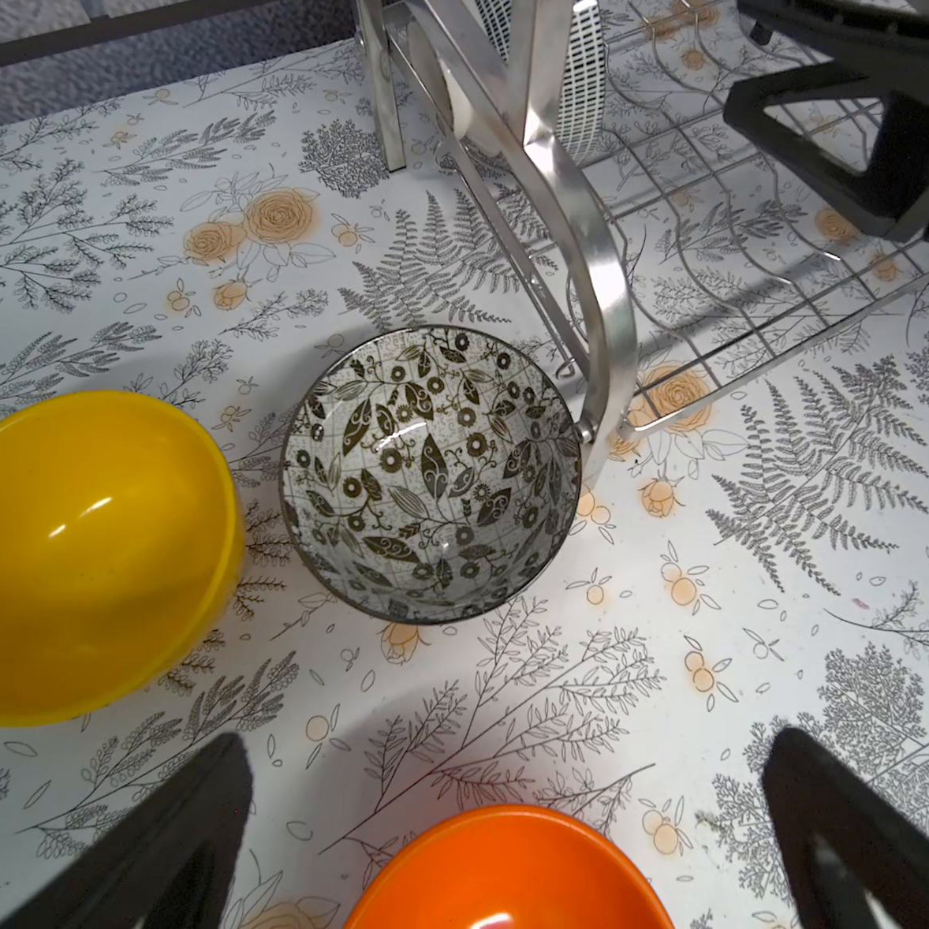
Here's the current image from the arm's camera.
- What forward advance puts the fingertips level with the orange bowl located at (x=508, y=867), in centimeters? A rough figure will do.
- Around 4 centimeters
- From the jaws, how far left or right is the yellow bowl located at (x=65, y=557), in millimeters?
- 183 millimeters to the left
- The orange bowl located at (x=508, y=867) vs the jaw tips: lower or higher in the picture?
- Lower
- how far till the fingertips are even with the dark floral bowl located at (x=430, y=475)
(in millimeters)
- Around 164 millimeters
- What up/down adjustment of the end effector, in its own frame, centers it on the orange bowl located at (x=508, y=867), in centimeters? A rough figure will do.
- 12 centimeters down
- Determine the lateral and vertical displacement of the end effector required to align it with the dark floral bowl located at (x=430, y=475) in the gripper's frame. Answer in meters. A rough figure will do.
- 0.03 meters to the left, 0.04 meters down
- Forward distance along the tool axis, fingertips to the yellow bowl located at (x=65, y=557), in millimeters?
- Around 118 millimeters
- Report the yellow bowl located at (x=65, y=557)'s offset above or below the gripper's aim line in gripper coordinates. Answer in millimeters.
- 49 millimeters down
